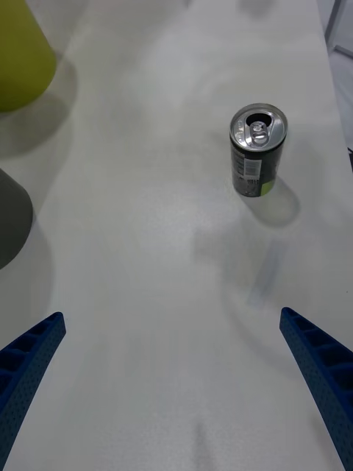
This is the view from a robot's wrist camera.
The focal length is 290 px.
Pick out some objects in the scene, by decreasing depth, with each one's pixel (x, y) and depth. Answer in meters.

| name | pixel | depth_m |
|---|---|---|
| yellow-green cylinder | [28, 61] | 0.441 |
| black soda can | [258, 134] | 0.266 |

